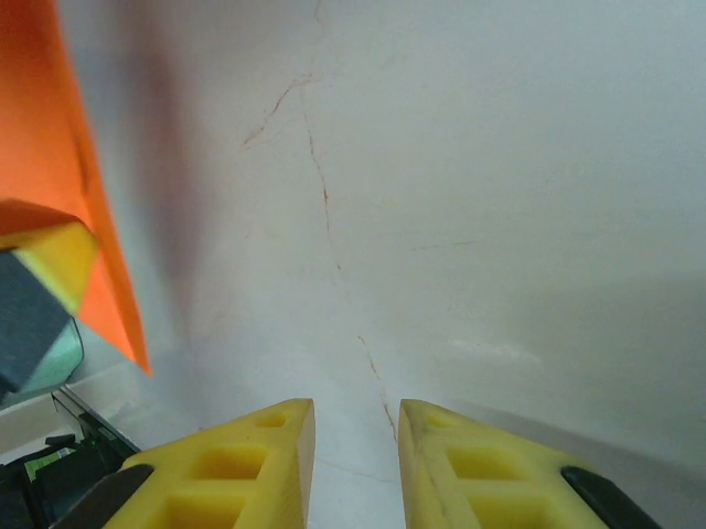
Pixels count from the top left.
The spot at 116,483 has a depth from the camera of 6.0 centimeters.
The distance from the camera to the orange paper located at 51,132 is 18.3 centimeters.
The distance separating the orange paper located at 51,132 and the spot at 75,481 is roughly 37.3 centimeters.
